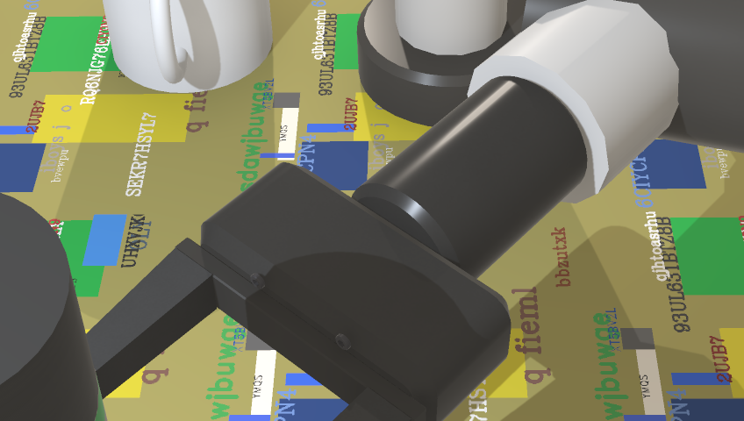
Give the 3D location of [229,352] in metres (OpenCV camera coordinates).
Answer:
(-0.064, 0.064, 0.639)

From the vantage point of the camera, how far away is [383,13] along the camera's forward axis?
0.761 meters

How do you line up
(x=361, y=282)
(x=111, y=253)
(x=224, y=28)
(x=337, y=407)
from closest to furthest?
(x=361, y=282) < (x=337, y=407) < (x=111, y=253) < (x=224, y=28)

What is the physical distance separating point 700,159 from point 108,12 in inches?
12.69

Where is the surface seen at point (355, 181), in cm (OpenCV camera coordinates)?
(-0.8, -1.4, 71.8)

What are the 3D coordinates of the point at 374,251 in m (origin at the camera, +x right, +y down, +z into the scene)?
(0.001, 0.012, 0.420)

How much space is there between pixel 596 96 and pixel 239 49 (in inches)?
13.72

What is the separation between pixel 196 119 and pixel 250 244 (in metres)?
0.344

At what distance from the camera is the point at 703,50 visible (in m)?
0.472

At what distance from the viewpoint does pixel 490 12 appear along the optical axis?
2.372 ft

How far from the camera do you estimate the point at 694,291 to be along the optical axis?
65.7 centimetres

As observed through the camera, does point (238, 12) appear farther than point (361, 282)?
Yes

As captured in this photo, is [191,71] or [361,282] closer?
[361,282]

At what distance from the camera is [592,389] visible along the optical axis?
0.618 meters

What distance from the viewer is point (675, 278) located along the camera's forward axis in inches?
26.13

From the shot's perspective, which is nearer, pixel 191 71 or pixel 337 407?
pixel 337 407

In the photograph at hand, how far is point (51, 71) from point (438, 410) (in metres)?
0.457

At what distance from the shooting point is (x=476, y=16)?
2.360 feet

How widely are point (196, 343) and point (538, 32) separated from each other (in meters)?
0.249

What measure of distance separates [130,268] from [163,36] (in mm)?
117

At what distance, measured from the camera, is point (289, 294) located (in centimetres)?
41.3

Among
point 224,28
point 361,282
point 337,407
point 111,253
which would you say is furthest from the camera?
point 224,28

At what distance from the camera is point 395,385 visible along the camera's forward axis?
1.302 ft
